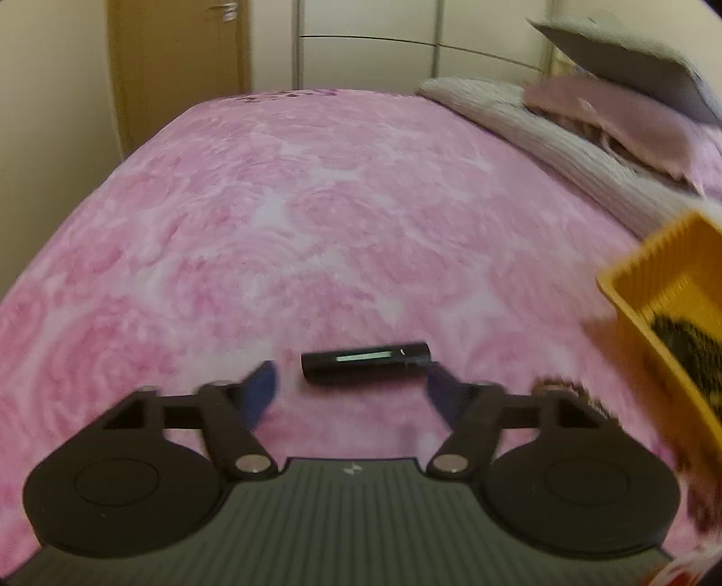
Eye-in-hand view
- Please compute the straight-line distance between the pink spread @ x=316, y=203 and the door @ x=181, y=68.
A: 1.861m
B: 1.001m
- A: 1.861m
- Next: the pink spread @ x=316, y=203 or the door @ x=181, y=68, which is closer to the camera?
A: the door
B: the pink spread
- B: the pink spread
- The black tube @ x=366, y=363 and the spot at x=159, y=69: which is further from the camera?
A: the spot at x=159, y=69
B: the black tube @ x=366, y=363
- A: the spot at x=159, y=69
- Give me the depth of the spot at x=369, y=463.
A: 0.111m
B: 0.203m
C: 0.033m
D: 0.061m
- D: 0.061m
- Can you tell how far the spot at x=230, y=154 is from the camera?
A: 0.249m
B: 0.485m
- B: 0.485m
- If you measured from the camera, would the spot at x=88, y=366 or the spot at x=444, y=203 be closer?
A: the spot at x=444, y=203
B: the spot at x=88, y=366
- B: the spot at x=88, y=366
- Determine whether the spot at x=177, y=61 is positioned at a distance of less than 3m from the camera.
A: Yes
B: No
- A: Yes
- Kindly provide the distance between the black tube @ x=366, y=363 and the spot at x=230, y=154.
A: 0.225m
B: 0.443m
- B: 0.443m
